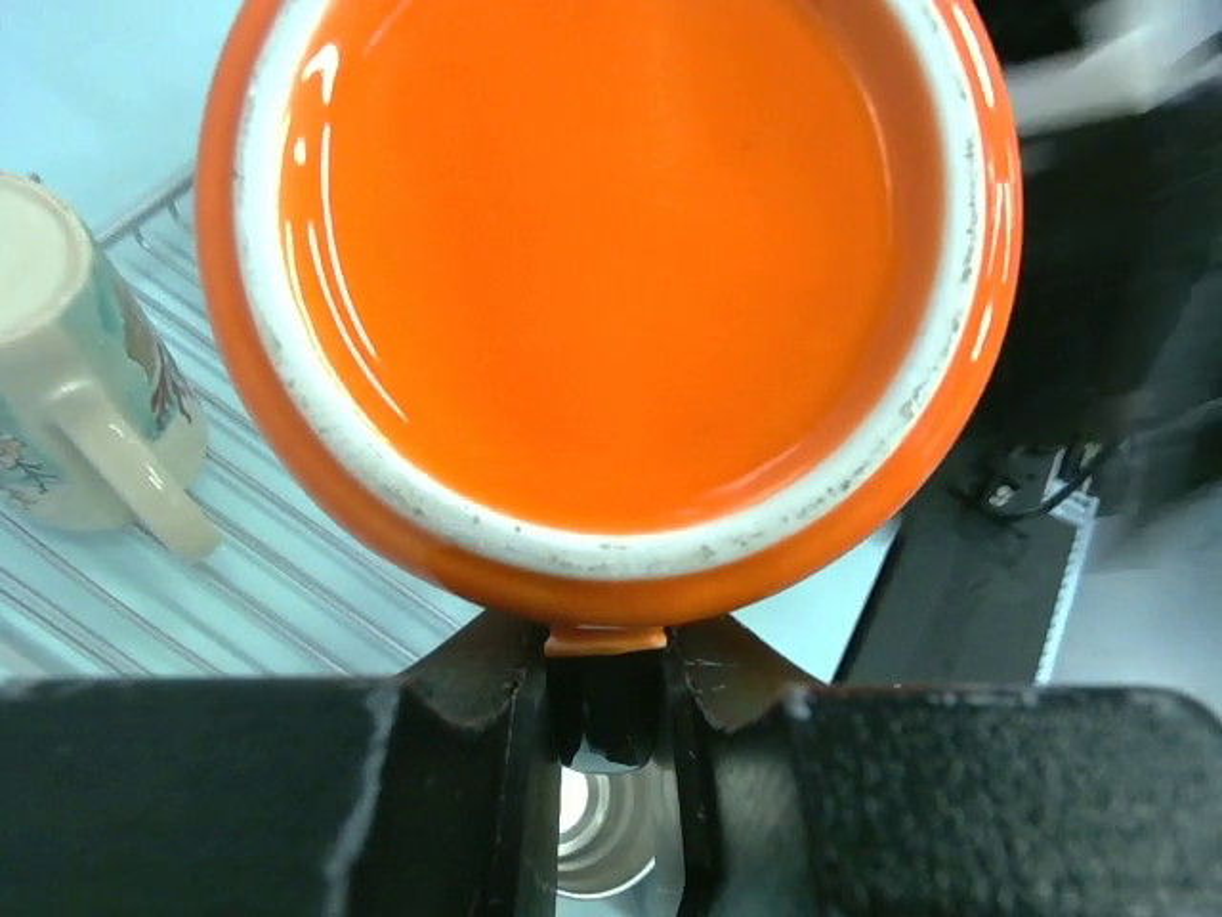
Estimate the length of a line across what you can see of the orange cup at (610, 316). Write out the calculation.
True span ~ 8.2 cm
Opposite edges: (210, 316), (1009, 316)
Span in the image = 1009 - 210 = 799 px
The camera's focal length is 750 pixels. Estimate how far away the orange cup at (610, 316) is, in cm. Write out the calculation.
Depth = focal length * true span / span in the image = 750 * 8.2 / 799 = 7.7 cm
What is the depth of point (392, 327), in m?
0.080
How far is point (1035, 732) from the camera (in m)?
0.033
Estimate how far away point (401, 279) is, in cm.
8.0
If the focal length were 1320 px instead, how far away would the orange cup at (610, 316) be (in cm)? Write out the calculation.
Depth = focal length * true span / span in the image = 1320 * 8.2 / 799 = 13.5 cm
